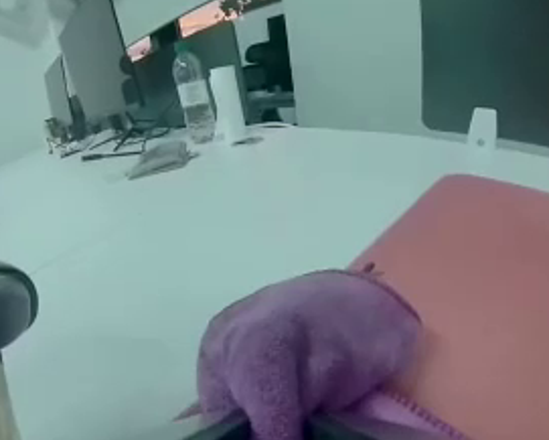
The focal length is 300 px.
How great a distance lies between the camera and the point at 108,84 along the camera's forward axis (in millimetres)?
827

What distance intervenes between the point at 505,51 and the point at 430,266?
0.349 meters

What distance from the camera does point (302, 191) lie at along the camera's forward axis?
0.333m

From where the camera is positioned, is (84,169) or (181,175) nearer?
(181,175)

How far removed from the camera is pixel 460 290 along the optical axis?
0.162m

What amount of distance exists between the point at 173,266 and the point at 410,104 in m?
0.696

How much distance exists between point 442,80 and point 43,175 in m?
1.021

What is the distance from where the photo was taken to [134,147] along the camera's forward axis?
83.9 centimetres

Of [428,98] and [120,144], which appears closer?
[428,98]

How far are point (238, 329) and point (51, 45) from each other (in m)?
2.500

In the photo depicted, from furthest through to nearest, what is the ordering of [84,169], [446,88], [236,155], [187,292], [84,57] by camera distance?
[84,57], [84,169], [236,155], [446,88], [187,292]

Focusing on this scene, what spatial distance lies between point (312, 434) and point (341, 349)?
0.033 m

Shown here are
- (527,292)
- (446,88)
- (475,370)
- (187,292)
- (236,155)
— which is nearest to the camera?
(475,370)

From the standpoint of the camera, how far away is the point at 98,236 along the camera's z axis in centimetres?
32.2

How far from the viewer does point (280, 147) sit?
1.735ft

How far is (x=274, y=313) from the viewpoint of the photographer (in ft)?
0.374

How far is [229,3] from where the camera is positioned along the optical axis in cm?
93.8

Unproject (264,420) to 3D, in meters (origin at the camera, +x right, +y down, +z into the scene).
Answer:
(-0.004, 0.067, 0.090)

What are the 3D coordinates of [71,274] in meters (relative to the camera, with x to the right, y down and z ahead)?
(-0.191, 0.048, 0.257)

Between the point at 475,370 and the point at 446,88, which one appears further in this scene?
the point at 446,88

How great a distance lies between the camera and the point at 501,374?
0.110 m

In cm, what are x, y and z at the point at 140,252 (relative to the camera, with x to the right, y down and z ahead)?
(-12.4, 2.8, 27.0)

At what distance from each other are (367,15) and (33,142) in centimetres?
266.5
